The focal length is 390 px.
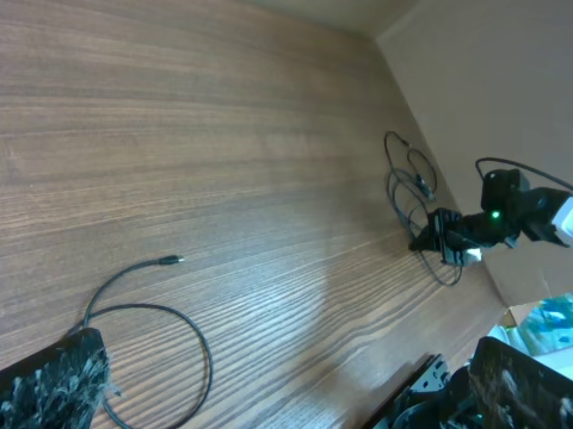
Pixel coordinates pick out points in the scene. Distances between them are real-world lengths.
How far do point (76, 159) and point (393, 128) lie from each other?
715 millimetres

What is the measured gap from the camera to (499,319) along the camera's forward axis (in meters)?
0.895

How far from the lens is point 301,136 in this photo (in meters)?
0.683

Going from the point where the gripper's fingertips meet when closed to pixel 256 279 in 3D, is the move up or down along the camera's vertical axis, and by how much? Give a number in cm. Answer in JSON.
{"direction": "down", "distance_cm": 5.0}

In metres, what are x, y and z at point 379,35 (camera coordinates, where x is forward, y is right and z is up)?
(1.057, 0.255, 0.495)

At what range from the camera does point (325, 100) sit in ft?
2.562

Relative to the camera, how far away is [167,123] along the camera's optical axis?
1.679 ft

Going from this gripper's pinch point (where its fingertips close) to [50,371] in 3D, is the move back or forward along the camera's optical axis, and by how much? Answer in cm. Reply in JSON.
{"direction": "back", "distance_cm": 2.1}

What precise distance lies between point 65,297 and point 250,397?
0.733 ft

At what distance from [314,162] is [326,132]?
0.294ft

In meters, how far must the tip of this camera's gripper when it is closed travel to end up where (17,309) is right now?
0.338

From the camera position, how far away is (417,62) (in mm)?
1011

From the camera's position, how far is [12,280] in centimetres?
34.1

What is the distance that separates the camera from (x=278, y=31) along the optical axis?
0.769 m

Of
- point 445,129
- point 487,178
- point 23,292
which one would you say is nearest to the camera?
point 23,292

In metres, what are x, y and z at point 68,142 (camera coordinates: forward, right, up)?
(0.421, -0.235, 0.078)

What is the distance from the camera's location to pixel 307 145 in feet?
2.248

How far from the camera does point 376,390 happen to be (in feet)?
1.848

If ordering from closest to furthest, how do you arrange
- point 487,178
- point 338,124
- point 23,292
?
point 23,292 → point 487,178 → point 338,124

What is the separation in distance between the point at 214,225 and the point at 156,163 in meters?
0.104

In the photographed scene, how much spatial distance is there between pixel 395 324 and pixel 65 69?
1.968 feet

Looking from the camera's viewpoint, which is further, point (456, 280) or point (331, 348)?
point (456, 280)

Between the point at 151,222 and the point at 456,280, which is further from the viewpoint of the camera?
the point at 456,280

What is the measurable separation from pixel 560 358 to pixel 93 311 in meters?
0.509

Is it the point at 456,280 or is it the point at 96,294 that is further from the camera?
the point at 456,280

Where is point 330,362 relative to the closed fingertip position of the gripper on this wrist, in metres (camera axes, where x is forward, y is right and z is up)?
(0.433, 0.059, -0.170)

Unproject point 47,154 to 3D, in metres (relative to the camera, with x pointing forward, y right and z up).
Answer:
(0.401, -0.246, 0.062)
